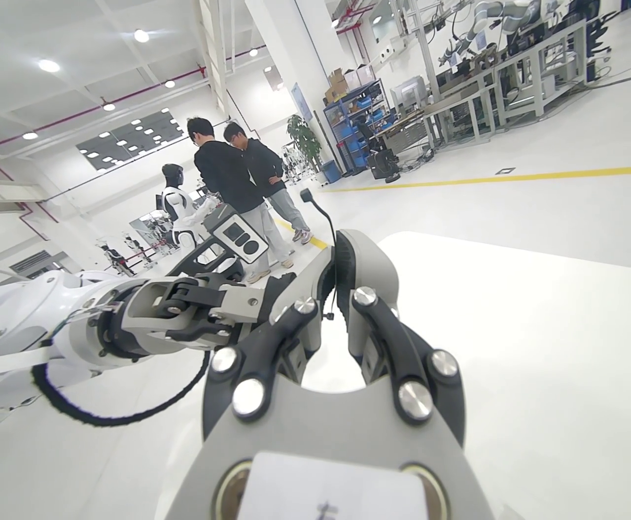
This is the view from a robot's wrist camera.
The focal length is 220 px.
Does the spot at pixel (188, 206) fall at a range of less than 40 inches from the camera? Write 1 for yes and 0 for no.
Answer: 0
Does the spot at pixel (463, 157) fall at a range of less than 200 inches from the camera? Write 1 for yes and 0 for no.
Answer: 1
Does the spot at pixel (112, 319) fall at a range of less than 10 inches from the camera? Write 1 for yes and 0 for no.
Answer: 1
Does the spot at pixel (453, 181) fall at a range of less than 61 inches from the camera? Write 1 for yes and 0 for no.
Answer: 0
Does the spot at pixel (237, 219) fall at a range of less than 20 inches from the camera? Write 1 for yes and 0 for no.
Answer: 1
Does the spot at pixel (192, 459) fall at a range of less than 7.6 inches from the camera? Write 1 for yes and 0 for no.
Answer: 0
